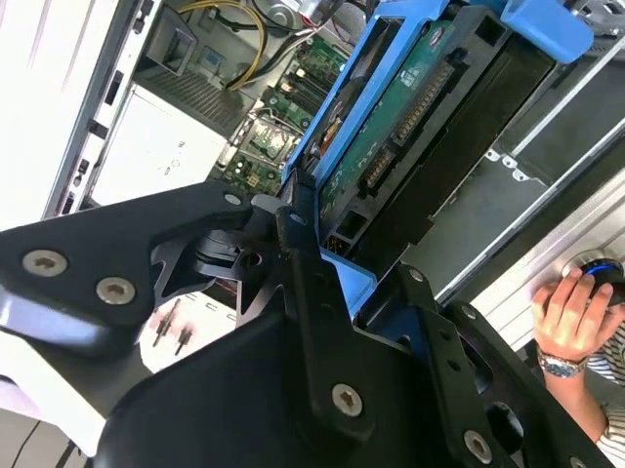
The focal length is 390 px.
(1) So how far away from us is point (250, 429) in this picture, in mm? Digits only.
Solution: 62
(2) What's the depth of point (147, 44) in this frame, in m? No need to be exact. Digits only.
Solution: 0.27
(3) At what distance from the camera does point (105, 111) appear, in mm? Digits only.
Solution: 284
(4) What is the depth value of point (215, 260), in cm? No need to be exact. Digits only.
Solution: 11
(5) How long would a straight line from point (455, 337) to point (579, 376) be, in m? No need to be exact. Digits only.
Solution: 0.66
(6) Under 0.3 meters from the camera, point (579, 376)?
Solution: No.
